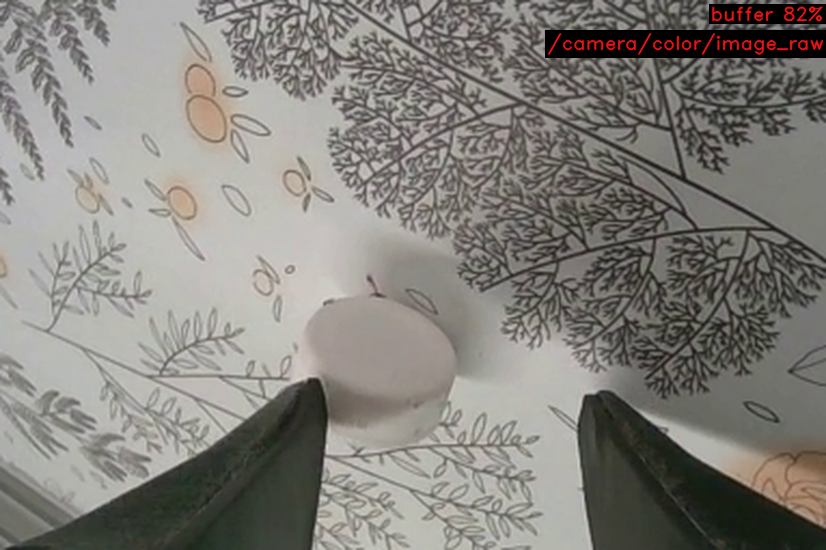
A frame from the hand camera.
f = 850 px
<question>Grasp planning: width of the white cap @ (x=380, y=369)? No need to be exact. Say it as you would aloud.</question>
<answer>Three centimetres</answer>
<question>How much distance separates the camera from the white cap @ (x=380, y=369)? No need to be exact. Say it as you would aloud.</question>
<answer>Sixteen centimetres</answer>
